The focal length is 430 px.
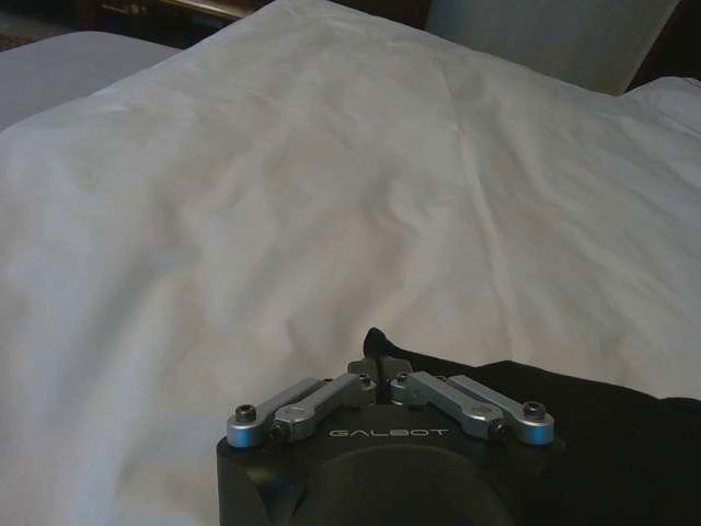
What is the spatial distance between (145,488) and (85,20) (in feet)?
4.572

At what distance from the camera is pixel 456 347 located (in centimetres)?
24.0

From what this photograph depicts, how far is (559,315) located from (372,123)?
31.1 cm

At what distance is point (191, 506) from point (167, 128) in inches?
12.24

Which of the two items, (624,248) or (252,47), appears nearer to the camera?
(624,248)

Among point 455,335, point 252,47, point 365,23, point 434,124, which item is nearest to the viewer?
point 455,335

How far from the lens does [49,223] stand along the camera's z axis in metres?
0.241

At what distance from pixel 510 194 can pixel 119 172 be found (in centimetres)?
33.8

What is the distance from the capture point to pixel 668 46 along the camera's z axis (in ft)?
9.053

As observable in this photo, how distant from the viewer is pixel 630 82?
2.997m

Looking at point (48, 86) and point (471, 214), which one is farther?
point (48, 86)

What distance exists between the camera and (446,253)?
1.017ft

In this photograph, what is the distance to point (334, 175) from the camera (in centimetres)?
37.2

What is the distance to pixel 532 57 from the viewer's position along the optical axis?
296.5 centimetres

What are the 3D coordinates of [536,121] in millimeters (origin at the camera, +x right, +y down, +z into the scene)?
(285, -228, 670)

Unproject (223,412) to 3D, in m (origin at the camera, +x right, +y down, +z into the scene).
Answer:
(-0.055, 0.062, 0.184)

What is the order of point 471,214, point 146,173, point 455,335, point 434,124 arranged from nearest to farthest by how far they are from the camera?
point 455,335 < point 146,173 < point 471,214 < point 434,124

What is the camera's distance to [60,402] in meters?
0.169

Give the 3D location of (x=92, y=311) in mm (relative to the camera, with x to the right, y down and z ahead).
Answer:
(-124, 21, 204)

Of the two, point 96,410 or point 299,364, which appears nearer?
point 96,410

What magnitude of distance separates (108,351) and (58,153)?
0.604ft

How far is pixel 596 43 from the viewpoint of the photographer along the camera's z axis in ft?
9.508

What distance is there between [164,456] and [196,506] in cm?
2.4
